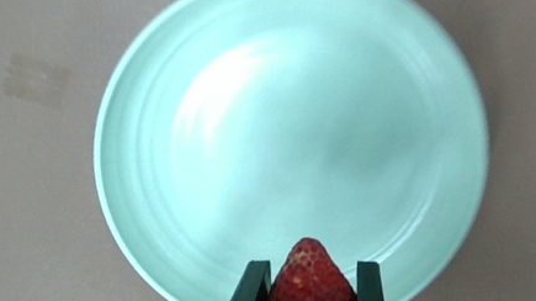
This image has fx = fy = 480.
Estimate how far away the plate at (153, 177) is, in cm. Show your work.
Real size ≈ 19.6 cm
Edges: (93, 141), (487, 133)
Size in pixels = √((487 − 93)² + (141 − 133)²) = 394 px
Depth = focal length × real size ÷ size in pixels = 480 × 19.6 ÷ 394 = 23.9 cm
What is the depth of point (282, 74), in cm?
25.3
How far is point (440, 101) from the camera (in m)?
0.253
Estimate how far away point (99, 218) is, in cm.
26.4
